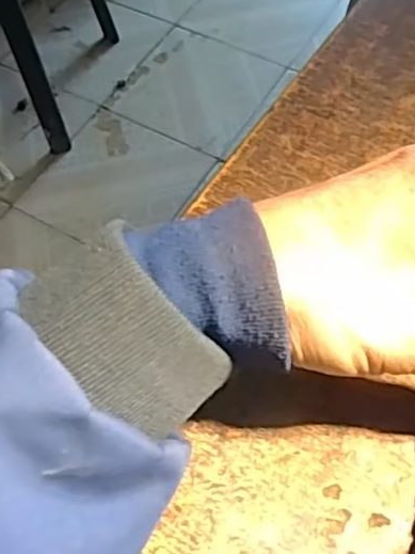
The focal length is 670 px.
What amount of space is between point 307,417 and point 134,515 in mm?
81

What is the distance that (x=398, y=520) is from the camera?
0.247m

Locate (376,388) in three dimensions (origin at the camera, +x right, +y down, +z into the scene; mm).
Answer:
(68, 44, 270)

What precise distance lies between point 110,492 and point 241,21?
1455 mm

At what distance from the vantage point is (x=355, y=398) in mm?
268

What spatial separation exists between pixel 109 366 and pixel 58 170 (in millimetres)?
1150

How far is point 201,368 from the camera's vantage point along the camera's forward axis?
0.214m

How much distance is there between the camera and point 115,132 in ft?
4.390

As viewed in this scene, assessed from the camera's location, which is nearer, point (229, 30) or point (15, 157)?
point (15, 157)

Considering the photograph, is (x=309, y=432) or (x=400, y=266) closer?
(x=400, y=266)

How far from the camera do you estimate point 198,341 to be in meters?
0.207

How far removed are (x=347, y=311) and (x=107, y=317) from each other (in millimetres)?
72

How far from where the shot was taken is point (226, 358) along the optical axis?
21.7 cm

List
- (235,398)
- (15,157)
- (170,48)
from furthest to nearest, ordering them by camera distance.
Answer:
(170,48), (15,157), (235,398)

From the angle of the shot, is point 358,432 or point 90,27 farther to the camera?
point 90,27

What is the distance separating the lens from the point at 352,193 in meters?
0.217

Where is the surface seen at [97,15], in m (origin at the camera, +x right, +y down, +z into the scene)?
(-0.238, -0.566, 1.421)

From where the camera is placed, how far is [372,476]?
25.5 centimetres

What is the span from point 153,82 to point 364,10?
109.5 centimetres

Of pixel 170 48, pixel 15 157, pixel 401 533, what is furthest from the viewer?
pixel 170 48

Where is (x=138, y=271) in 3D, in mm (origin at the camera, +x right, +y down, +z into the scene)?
(-20, -2, 198)

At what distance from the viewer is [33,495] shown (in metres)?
0.203

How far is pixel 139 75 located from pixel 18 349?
51.49 inches
